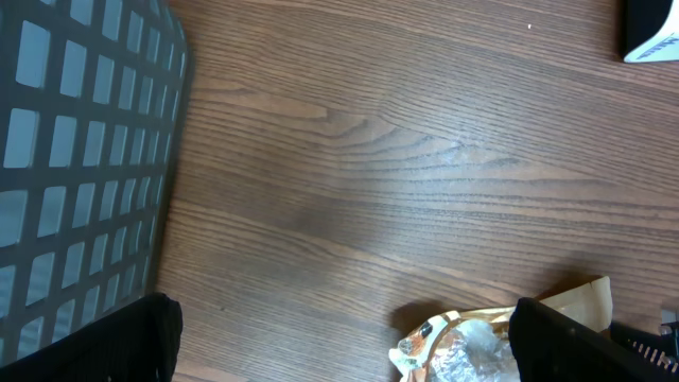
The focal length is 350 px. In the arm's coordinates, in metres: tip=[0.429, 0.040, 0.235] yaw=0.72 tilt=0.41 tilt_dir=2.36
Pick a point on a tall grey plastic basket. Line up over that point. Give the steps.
Tall grey plastic basket: at (96, 54)
Spot straight below the gripper: (346, 214)
Gap right in the picture ≈ -0.139 m
Gap up in the picture ≈ 0.104 m
Picture right, in the arm's axes = (cos(yaw), sin(yaw)) = (cos(0.72), sin(0.72)) = (0.752, 0.659)
Picture up, in the arm's axes = (-sin(yaw), cos(yaw)) = (-0.659, 0.752)
Move = gap right × picture right + gap up × picture up = -0.139 × (0.752, 0.659) + 0.104 × (-0.659, 0.752) = (-0.173, -0.013) m
New position = tip + move = (0.429, 0.040) + (-0.173, -0.013) = (0.256, 0.027) m
Length of the move = √((-0.173)² + (-0.013)²) = 0.173 m
Already lined up (within 0.02 m)? 0.173 ≥ 0.02, so no
